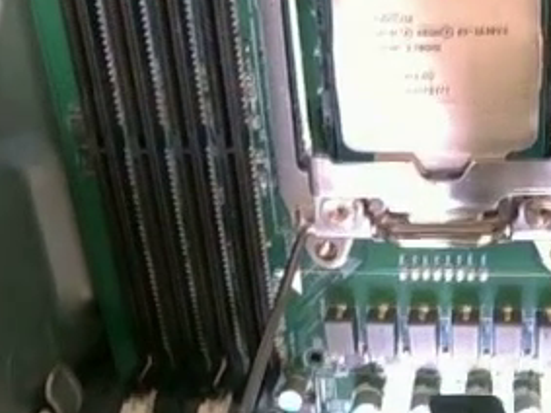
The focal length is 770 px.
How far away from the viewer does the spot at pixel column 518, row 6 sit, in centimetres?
Approx. 14.8 centimetres
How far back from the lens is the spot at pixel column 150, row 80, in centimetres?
Approx. 18.2 centimetres
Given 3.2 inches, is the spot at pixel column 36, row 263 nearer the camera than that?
No
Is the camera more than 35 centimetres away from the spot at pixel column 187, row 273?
No
